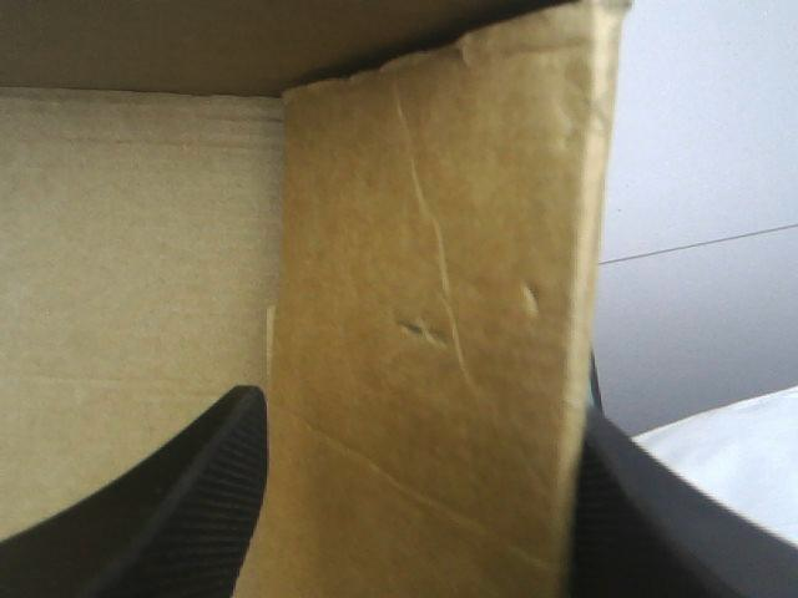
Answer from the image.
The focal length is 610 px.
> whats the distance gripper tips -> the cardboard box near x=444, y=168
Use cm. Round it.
Around 5cm to the cardboard box near x=444, y=168.
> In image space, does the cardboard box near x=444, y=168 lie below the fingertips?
No.
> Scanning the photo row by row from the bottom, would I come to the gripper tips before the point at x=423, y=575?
No.
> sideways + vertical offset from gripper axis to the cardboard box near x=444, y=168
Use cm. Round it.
Shift 1cm to the right and 5cm up.
